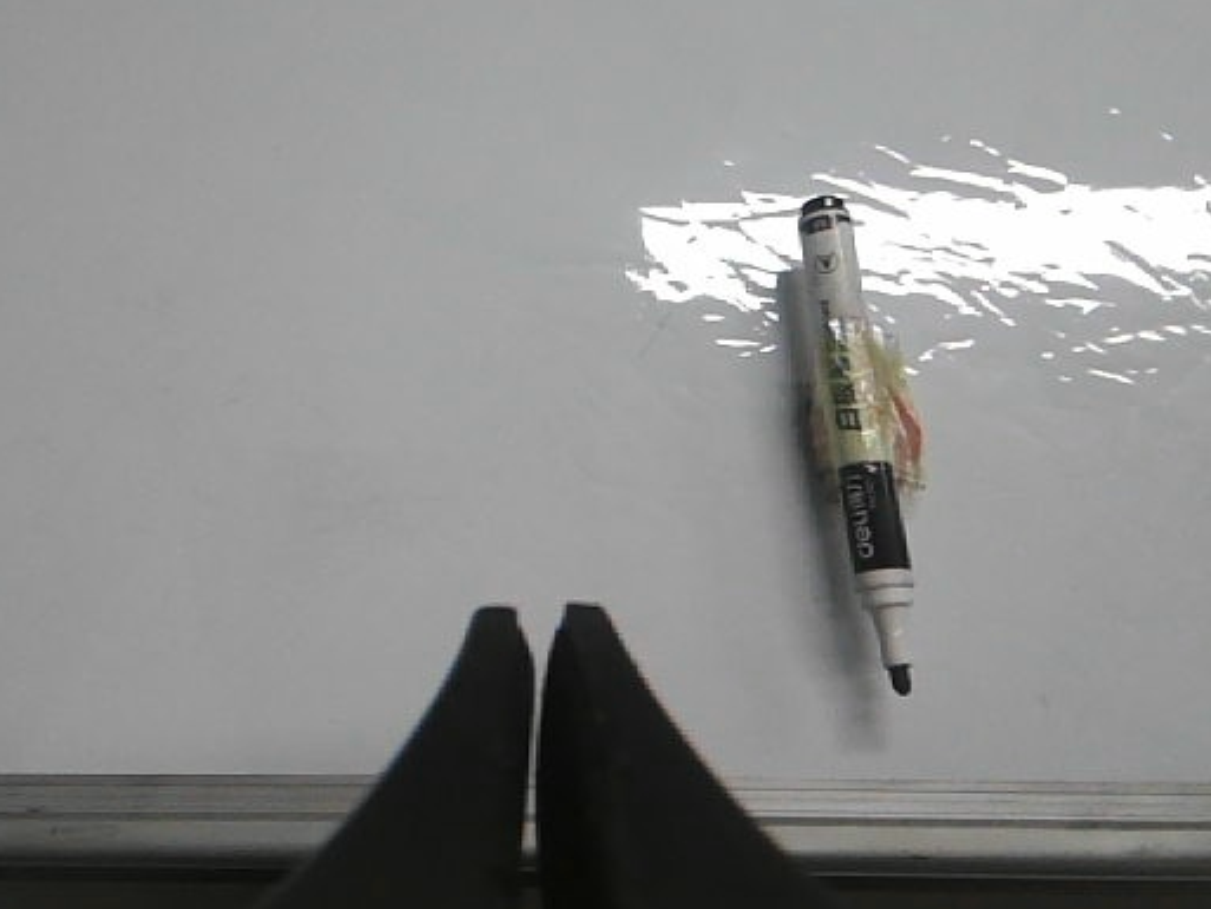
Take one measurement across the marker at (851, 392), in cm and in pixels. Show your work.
Physical size: about 13.5 cm
Edge pixels: (819, 199), (902, 695)
Size in the image = sqrt((902 - 819)^2 + (695 - 199)^2) = 503 px
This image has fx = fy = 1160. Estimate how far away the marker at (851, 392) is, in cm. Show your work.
Distance from the camera = focal length * physical size / size in the image = 1160 * 13.5 / 503 = 31.1 cm
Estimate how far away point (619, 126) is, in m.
0.371
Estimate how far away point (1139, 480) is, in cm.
32.2
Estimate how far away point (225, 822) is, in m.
0.282
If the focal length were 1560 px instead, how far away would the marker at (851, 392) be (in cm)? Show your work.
Distance from the camera = focal length * physical size / size in the image = 1560 * 13.5 / 503 = 41.9 cm
